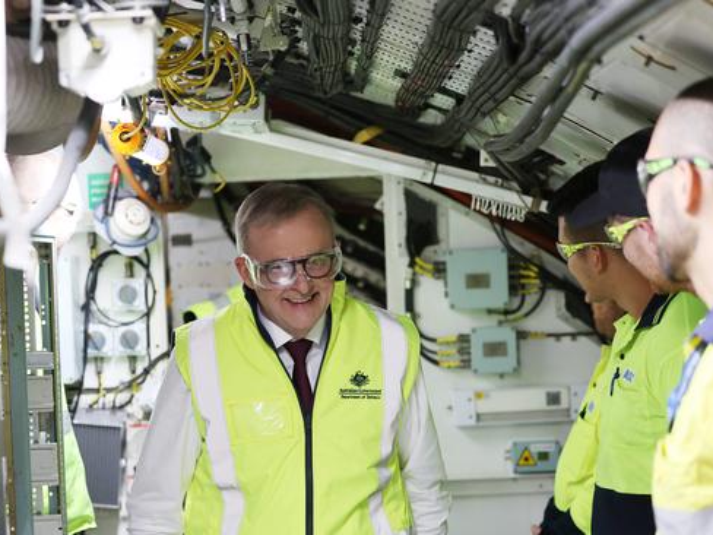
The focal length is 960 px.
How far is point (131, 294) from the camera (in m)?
5.496
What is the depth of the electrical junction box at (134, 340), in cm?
550.4
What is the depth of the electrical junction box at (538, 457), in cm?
460.2
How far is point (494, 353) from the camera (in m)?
4.594
